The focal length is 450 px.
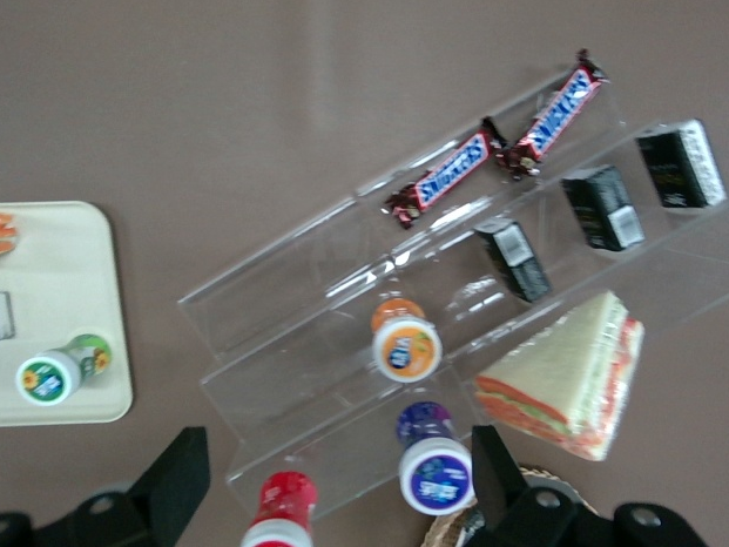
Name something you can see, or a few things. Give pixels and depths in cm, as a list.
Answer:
- red-lidded bottle (279,517): 35.3 cm
- blue-lidded bottle (436,468): 32.3 cm
- tray (51,276): 53.2 cm

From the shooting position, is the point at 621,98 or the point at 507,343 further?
the point at 621,98

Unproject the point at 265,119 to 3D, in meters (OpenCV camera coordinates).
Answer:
(-0.109, -0.171, 0.503)

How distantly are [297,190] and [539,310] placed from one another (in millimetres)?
289

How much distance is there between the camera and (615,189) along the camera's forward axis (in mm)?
382

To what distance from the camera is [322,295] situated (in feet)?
1.76

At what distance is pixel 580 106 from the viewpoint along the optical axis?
46.1 centimetres

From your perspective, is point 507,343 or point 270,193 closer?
point 507,343

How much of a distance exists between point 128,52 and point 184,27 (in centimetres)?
6.7

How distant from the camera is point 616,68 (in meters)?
0.49

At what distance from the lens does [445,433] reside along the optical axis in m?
0.35

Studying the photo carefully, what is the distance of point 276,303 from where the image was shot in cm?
53.9

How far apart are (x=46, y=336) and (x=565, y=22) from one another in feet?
2.29

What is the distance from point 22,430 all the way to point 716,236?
872 mm

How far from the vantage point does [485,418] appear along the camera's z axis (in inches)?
16.27

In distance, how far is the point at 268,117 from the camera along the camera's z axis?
50.3 centimetres

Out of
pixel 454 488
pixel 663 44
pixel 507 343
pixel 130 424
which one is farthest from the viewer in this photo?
pixel 130 424

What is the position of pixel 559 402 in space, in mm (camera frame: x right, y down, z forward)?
(134, 89, 307)
